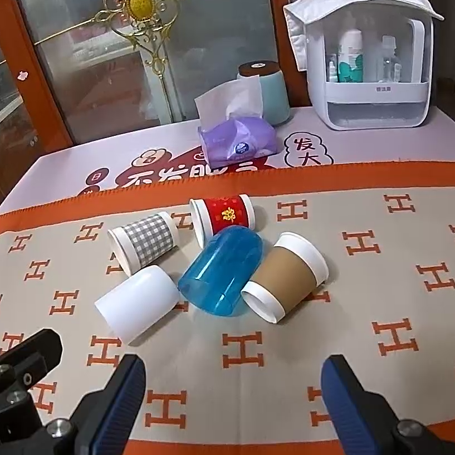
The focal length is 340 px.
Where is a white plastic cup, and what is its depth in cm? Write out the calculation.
Pixel: (146, 296)
Edges: (108, 325), (170, 278)
Size in the image = √((170 − 108)² + (325 − 278)²) = 78 px
Actual size ≈ 9.0 cm
Distance from the camera = focal length × actual size / size in the image = 340 × 9.0 / 78 = 39.2 cm
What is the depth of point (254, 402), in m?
0.327
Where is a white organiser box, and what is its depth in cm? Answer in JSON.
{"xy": [369, 104], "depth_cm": 60.4}
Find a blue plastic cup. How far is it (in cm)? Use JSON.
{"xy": [218, 275], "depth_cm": 36.9}
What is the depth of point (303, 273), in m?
0.359
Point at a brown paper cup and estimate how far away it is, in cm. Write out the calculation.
Pixel: (292, 270)
Edges: (261, 317), (312, 245)
Size in the image = √((312 − 261)² + (317 − 245)²) = 88 px
Actual size ≈ 10.1 cm
Distance from the camera = focal length × actual size / size in the image = 340 × 10.1 / 88 = 39.0 cm
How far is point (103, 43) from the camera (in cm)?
65.4
